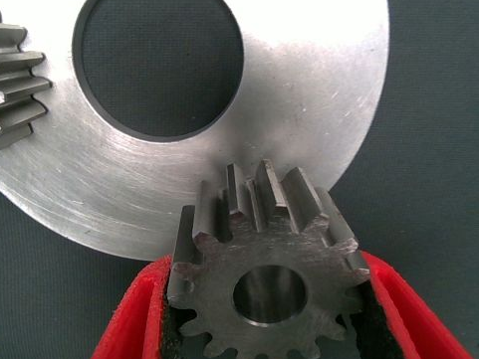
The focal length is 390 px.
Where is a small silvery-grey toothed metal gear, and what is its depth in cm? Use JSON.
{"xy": [270, 251], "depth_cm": 7.5}
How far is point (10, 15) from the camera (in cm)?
10.6
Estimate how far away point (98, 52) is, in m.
0.12
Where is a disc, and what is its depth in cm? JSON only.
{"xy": [111, 188], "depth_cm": 12.4}
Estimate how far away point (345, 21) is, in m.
0.11
